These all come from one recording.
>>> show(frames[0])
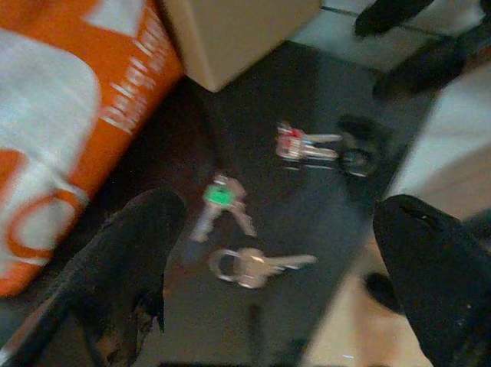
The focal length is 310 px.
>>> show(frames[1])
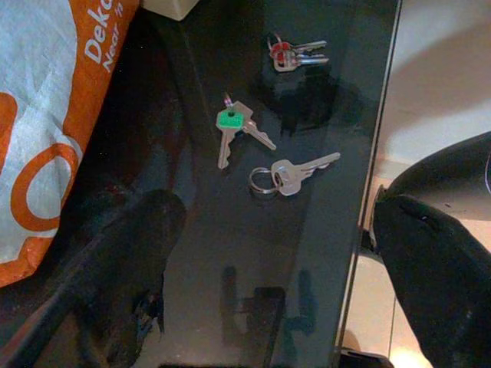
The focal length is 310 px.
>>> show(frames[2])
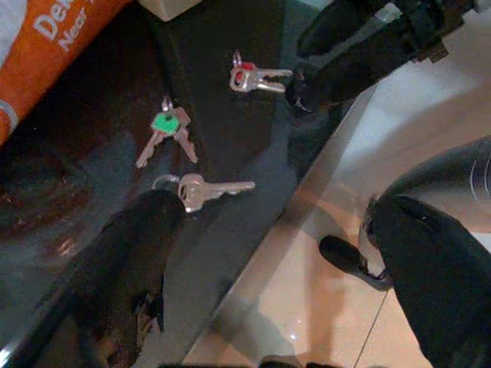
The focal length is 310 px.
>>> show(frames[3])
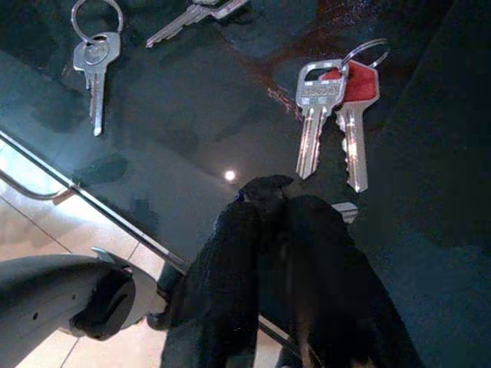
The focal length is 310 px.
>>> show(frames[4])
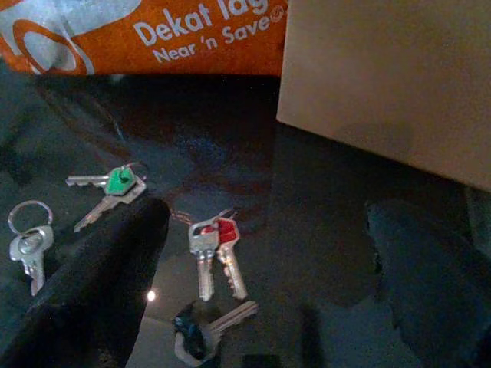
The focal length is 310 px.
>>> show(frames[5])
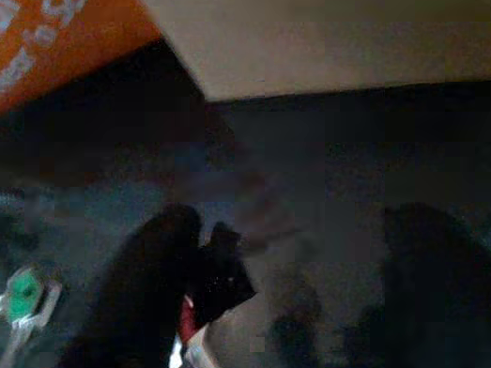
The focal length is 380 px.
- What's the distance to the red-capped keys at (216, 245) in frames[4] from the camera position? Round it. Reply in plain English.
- That's 19 cm.
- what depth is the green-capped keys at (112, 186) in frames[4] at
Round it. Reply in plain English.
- Maybe 21 cm.
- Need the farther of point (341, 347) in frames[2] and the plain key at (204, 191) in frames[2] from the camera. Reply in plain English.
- Point (341, 347) in frames[2] sits farther back.
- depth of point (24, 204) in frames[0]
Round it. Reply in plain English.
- Around 21 cm.
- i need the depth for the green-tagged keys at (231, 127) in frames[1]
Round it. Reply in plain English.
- The depth is 25 cm.
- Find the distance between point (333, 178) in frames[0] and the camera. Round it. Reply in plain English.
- The camera is 26 cm from point (333, 178) in frames[0].
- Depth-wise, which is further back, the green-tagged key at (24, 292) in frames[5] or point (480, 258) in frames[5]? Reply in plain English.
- The green-tagged key at (24, 292) in frames[5] is further.
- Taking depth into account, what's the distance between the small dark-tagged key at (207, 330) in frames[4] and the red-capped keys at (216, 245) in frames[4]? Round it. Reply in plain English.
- Around 5 cm, point to point.
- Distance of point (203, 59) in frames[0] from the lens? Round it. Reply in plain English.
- It's about 29 cm away.
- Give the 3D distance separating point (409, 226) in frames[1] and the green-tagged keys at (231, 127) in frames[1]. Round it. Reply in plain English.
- Approximately 18 cm.
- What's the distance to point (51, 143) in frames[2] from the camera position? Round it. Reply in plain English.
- Point (51, 143) in frames[2] sits about 25 cm away.
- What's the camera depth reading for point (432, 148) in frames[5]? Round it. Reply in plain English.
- Close to 15 cm.
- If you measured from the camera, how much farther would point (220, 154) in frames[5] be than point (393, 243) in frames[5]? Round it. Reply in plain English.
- Around 10 cm, I think.
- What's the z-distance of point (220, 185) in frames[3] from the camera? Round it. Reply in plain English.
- That's 13 cm.
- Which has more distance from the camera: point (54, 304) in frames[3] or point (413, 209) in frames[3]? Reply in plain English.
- Point (54, 304) in frames[3] is the more distant one.
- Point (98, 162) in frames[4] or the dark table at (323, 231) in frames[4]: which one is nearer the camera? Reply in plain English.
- The dark table at (323, 231) in frames[4].
